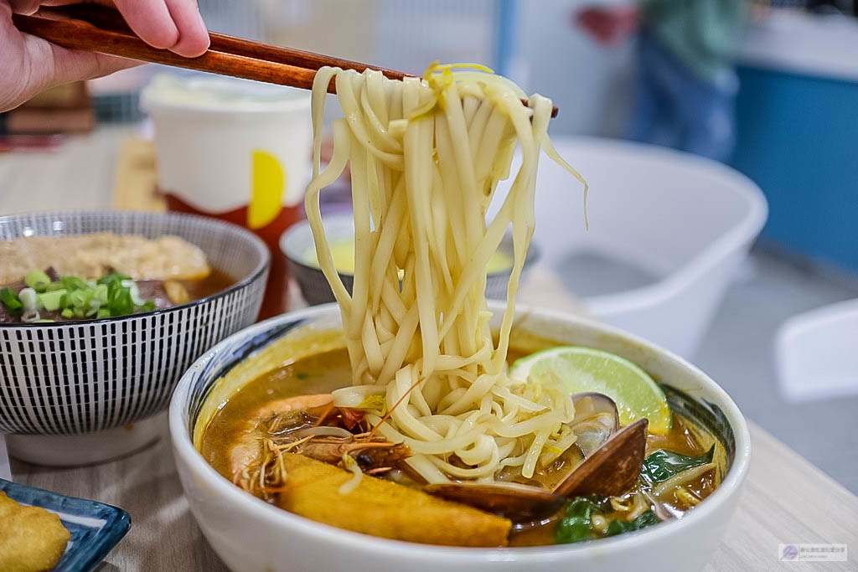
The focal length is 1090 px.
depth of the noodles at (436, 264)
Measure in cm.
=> 37.2 cm
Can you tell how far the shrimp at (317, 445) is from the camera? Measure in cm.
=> 36.0 cm
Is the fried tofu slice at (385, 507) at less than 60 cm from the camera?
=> Yes
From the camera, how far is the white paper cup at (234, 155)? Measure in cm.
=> 51.2 cm
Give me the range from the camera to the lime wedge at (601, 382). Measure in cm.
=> 40.2 cm
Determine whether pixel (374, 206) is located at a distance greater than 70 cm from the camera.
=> No
